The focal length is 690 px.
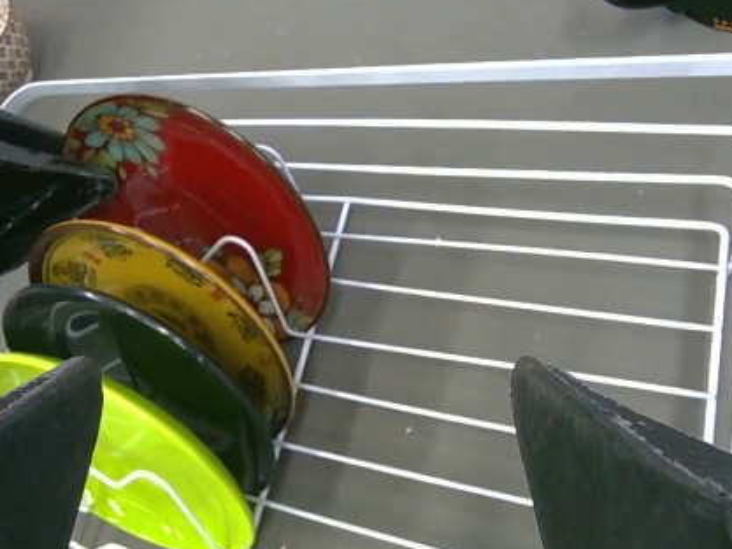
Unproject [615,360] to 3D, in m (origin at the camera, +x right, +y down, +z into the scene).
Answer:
(0.117, 0.041, 0.332)

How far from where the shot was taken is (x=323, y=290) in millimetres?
338

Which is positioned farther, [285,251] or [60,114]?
[60,114]

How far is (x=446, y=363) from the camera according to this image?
358mm

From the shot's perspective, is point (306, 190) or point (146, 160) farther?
point (306, 190)

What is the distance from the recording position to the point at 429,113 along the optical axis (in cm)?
43.0

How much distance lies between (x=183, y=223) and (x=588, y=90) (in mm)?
240

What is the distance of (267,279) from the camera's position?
13.07 inches

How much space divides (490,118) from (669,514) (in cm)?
35.1

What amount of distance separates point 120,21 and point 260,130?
0.704 feet

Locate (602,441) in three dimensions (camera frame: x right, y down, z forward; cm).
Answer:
(3.6, 2.5, 10.6)

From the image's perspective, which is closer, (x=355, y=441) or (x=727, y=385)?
(x=727, y=385)

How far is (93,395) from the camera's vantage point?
14.0 cm

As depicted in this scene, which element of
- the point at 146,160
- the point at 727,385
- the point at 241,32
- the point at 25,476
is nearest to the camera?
the point at 25,476

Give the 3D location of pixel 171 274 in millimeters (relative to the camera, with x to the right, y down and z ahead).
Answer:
(-88, 0, 304)

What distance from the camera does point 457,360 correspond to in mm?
355

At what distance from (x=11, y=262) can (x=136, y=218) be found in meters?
0.066

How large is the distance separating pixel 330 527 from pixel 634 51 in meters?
0.311

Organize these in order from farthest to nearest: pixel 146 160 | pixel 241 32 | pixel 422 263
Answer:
pixel 241 32 > pixel 422 263 > pixel 146 160

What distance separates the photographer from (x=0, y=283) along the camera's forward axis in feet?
1.621

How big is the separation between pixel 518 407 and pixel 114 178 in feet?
0.886

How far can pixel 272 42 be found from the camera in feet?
1.655

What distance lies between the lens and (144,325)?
27.1cm
